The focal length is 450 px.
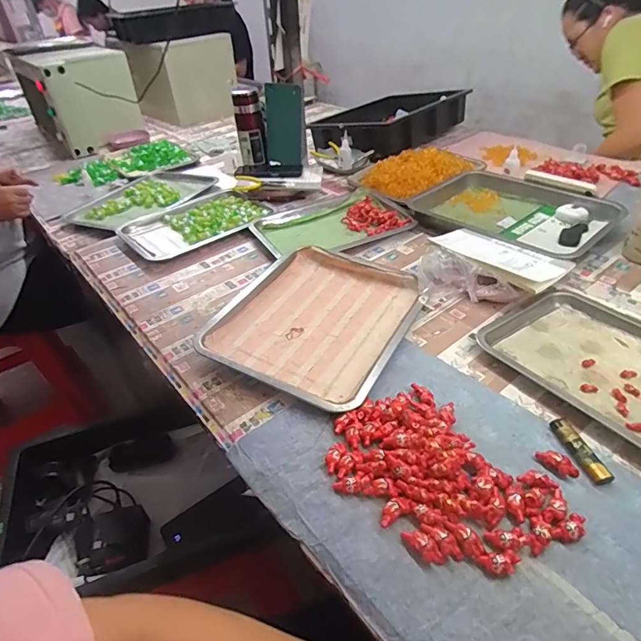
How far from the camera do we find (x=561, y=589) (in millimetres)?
383

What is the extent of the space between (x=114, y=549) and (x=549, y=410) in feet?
2.075

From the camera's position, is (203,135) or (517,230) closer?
(517,230)

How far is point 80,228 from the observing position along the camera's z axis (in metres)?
1.071

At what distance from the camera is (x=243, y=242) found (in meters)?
0.913

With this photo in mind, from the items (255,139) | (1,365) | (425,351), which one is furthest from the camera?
(1,365)

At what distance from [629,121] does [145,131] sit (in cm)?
152.1

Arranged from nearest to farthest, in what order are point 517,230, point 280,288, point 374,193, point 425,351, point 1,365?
point 425,351 → point 280,288 → point 517,230 → point 374,193 → point 1,365

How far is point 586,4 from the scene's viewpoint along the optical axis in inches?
48.36

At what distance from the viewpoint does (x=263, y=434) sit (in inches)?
20.89

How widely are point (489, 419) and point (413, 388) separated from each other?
96mm

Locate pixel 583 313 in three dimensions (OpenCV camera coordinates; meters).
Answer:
(0.394, -0.011, 0.676)

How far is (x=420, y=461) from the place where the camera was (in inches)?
18.42

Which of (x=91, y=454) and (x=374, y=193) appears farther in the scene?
(x=374, y=193)

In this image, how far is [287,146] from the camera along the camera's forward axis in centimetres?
115.4

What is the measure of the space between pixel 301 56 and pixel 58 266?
2.838 ft

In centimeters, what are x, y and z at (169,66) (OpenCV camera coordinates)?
(-56.0, -94.3, 166.3)

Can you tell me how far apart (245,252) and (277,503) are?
1.776 ft

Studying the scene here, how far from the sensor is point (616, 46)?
1.178 meters

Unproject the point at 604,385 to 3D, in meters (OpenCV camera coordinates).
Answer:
(0.354, 0.081, 0.560)

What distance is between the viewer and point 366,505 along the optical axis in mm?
453

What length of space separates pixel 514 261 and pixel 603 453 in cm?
32.7
